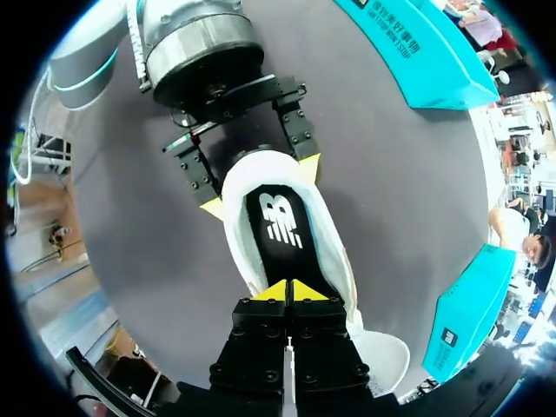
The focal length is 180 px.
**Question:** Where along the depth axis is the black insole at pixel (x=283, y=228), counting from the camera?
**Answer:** About 173 millimetres from the camera.

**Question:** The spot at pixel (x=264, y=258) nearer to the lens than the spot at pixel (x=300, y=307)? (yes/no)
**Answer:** no

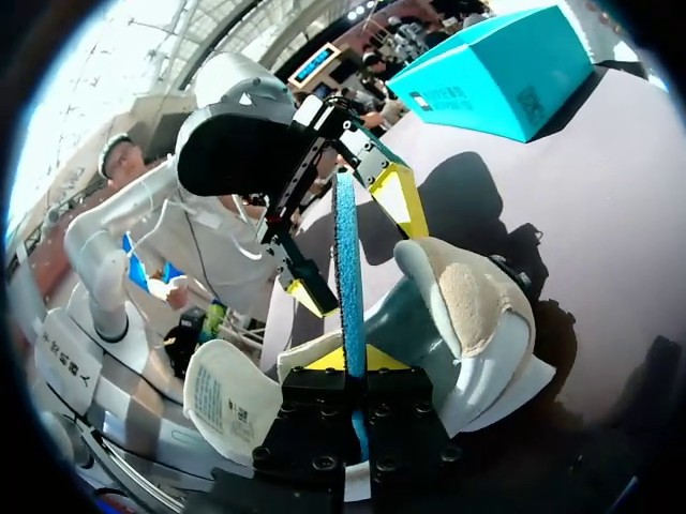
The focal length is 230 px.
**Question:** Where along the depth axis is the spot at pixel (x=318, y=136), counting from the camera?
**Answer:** About 121 millimetres from the camera.

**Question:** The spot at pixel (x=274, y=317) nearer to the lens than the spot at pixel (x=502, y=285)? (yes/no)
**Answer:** no

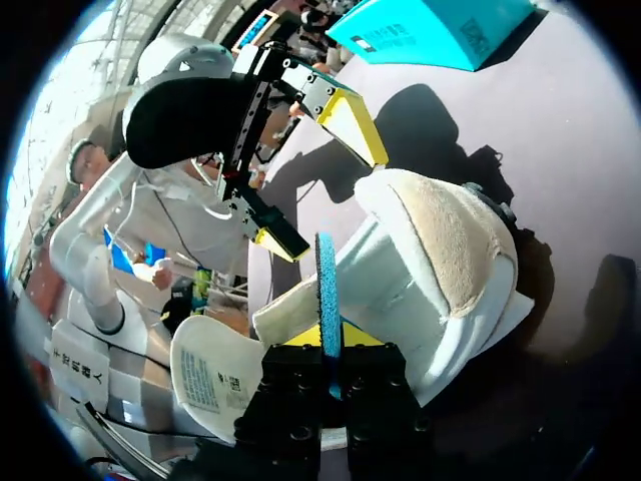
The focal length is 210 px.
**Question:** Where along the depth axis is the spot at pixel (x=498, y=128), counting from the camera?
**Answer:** About 128 millimetres from the camera.

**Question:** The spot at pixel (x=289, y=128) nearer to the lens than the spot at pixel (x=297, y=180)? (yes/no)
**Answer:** no

